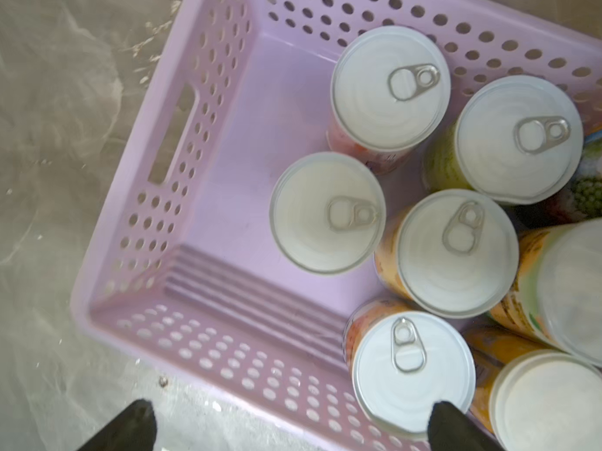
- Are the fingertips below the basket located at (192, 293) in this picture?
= yes
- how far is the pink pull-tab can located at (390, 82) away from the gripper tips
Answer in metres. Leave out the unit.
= 0.190
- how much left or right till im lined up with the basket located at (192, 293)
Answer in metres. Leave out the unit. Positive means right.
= -0.085
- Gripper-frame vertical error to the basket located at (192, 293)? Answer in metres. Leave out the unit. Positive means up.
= -0.062
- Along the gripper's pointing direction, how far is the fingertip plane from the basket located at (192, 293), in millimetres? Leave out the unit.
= 152
